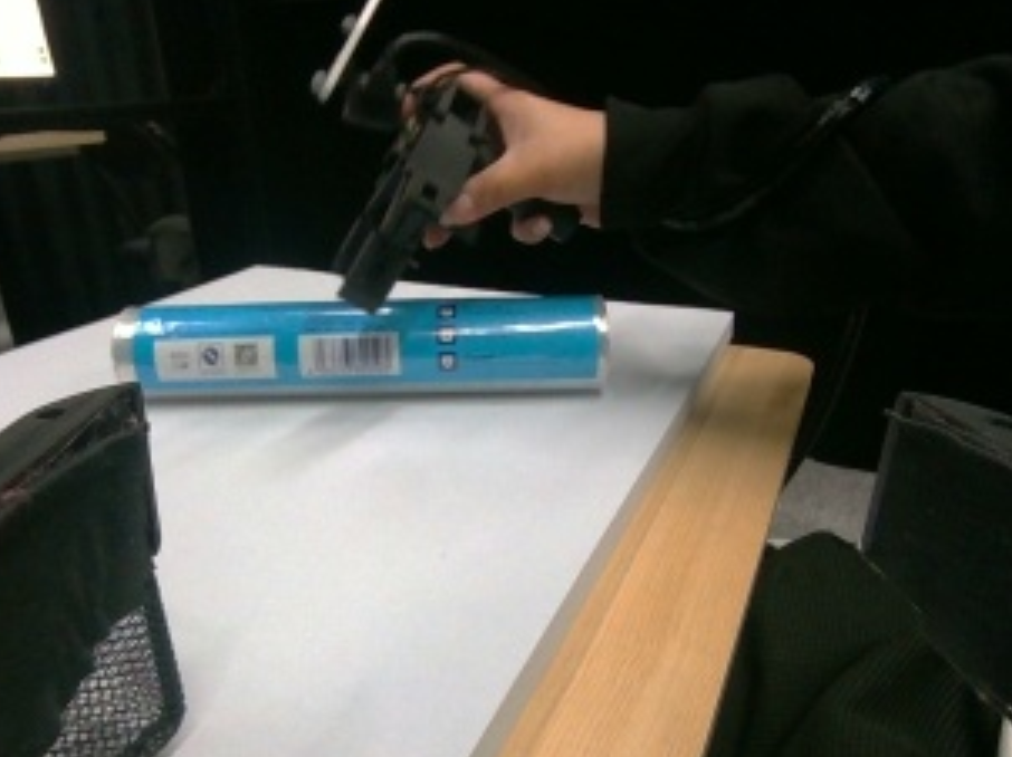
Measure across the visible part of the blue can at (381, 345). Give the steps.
Actual span ≈ 30.1 cm
Edge pixels: (112, 349), (604, 342)
Span in the image = √((604 − 112)² + (349 − 342)²) = 492 px
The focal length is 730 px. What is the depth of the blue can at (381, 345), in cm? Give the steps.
Depth = focal length × actual span / span in the image = 730 × 30.1 / 492 = 44.7 cm
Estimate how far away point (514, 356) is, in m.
0.435
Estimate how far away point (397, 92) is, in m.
0.394
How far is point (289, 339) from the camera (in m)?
0.442
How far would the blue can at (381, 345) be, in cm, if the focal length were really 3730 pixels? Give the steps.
Depth = focal length × actual span / span in the image = 3730 × 30.1 / 492 = 228.2 cm
